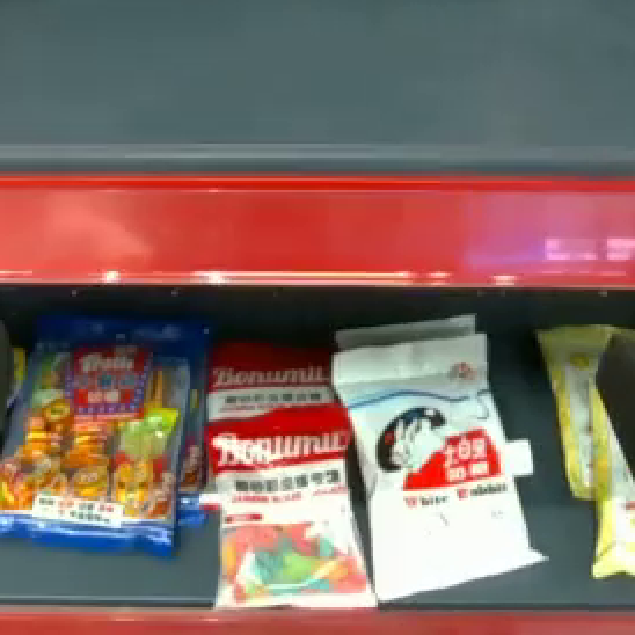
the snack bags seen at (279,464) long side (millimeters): 165
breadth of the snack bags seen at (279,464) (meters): 0.104
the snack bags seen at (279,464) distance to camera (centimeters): 62.9
